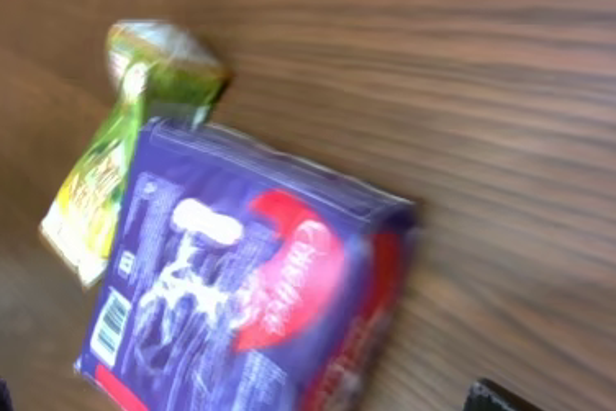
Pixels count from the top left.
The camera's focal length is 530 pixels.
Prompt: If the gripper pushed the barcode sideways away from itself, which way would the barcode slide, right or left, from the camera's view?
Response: left

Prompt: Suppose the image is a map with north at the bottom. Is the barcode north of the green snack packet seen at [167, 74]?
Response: yes

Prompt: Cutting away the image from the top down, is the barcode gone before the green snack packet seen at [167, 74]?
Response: no

